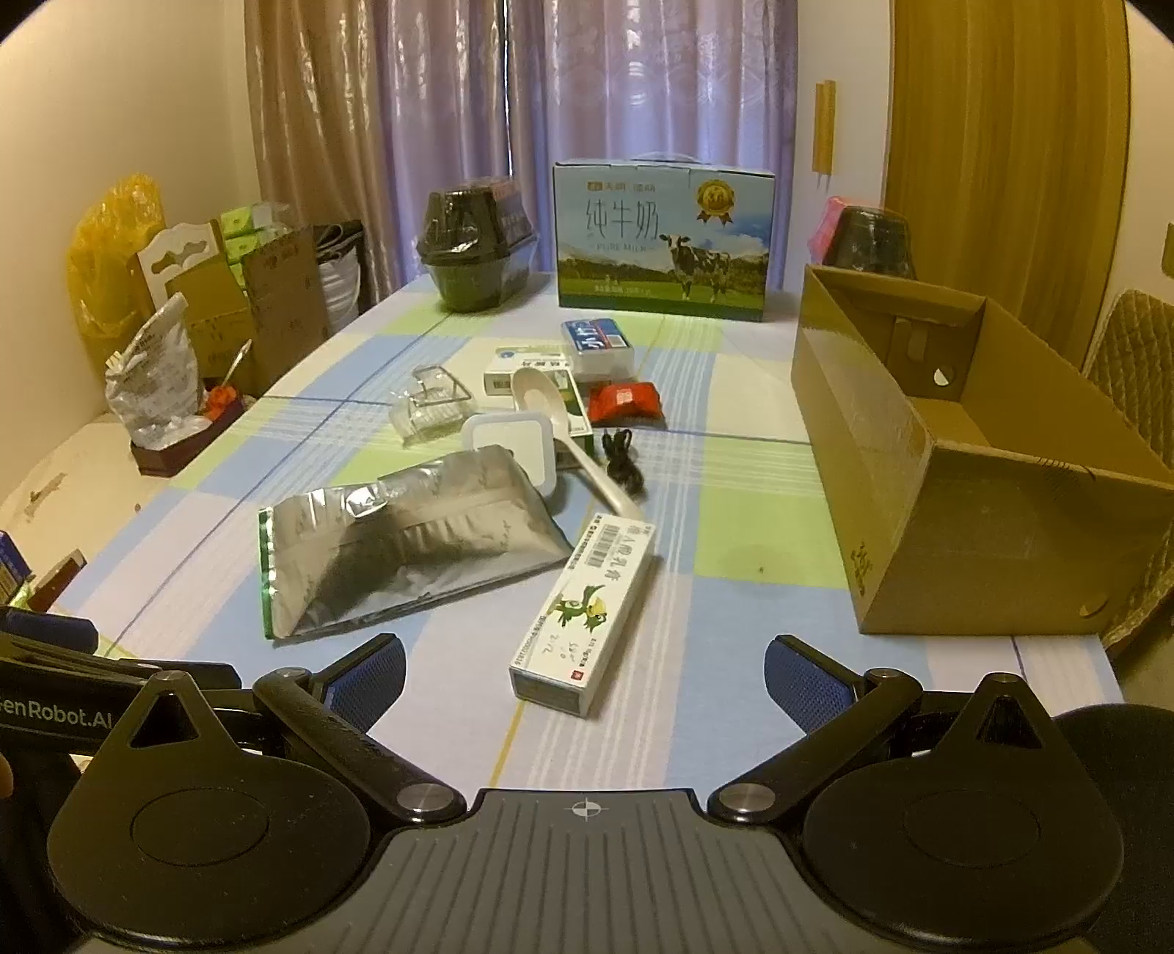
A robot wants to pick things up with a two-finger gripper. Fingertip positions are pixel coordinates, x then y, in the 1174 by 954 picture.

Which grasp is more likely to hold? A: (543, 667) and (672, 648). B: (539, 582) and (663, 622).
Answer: B

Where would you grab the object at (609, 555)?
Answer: [[527, 606], [655, 632]]

